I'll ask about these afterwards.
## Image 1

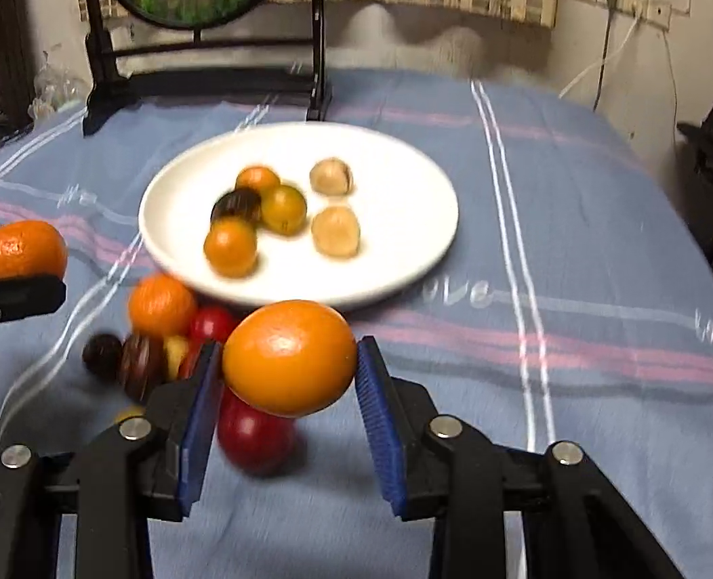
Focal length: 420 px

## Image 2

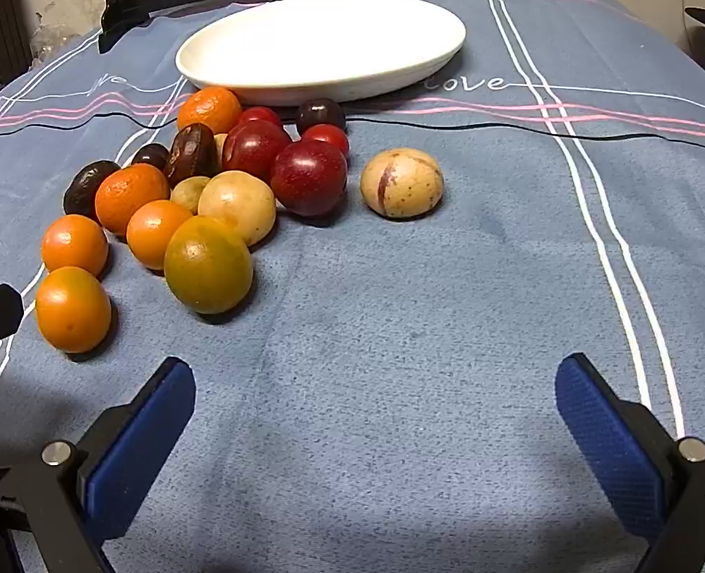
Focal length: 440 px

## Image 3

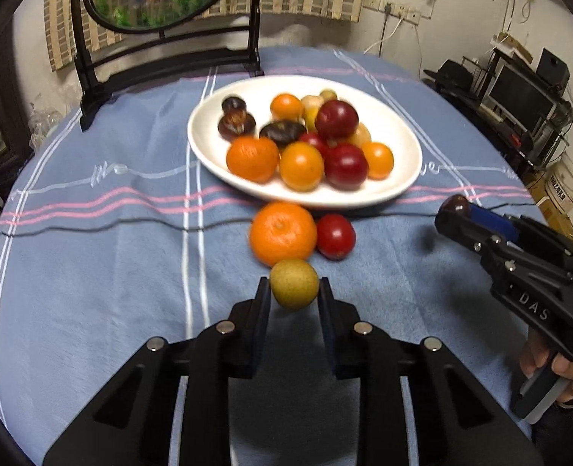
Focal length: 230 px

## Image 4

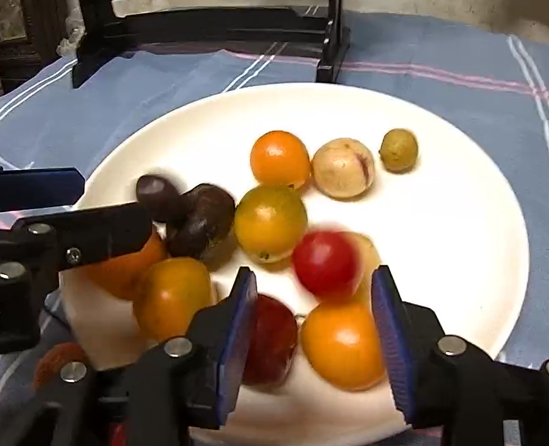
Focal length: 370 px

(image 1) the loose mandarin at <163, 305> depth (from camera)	0.229 metres.
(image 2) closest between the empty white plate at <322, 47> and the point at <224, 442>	The point at <224, 442>.
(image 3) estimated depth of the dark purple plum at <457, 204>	0.130 metres.
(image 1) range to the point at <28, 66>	1.064 metres.
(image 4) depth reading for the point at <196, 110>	0.265 metres.
